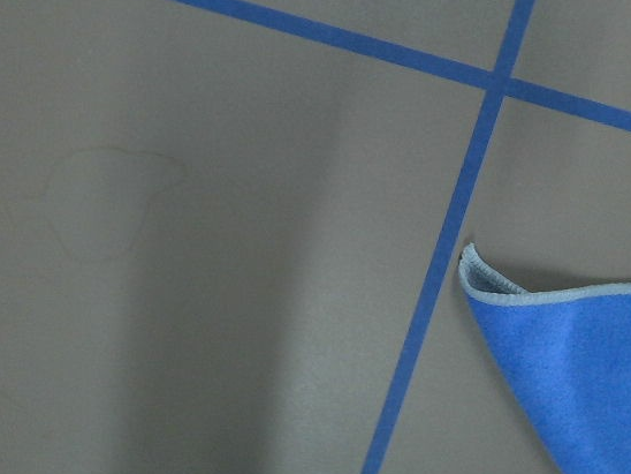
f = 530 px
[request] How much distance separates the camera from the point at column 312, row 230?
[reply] Estimated at 0.301 m.
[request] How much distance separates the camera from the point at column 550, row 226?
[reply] Estimated at 0.292 m.
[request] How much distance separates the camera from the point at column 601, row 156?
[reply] Estimated at 0.284 m.
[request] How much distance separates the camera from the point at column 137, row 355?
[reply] Estimated at 0.318 m.
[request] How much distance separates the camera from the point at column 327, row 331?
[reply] Estimated at 0.308 m.
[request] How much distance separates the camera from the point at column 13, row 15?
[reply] Estimated at 0.297 m.
